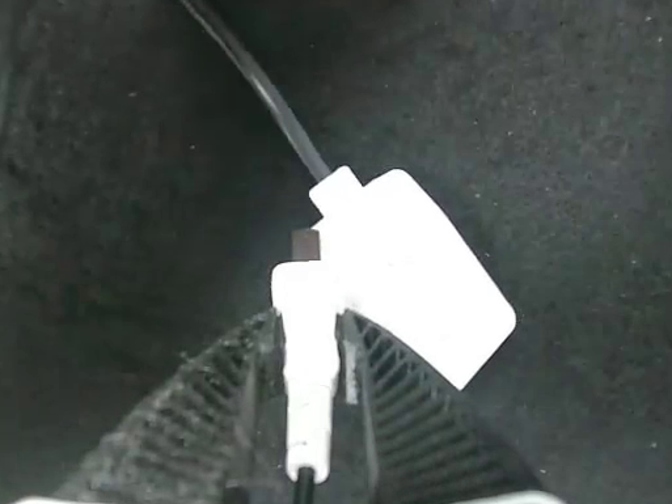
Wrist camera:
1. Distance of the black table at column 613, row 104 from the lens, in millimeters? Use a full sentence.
The distance between the lens and the black table at column 613, row 104 is 147 millimeters.
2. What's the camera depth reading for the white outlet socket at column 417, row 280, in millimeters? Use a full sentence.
From the lens, the white outlet socket at column 417, row 280 is about 145 millimeters away.
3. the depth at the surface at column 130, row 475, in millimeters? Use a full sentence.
The surface at column 130, row 475 is at a depth of 84 millimeters.
